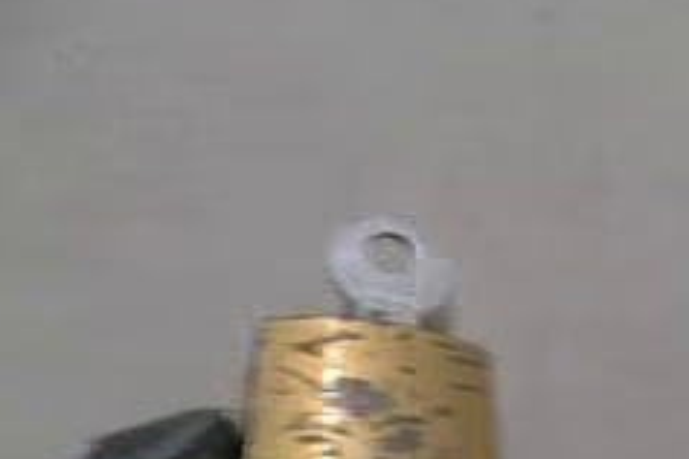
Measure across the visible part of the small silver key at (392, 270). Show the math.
Physical span ≈ 1.5 cm
Edge pixels: (326, 262), (456, 279)
Apparent span = √((456 − 326)² + (279 − 262)²) = 131 px
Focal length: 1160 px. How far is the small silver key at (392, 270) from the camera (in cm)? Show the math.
Depth = focal length × physical span / apparent span = 1160 × 1.5 / 131 = 13.3 cm
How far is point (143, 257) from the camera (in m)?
0.130
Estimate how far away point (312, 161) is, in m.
0.144
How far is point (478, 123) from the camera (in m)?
0.153
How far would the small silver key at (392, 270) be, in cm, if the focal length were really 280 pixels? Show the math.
Depth = focal length × physical span / apparent span = 280 × 1.5 / 131 = 3.2 cm
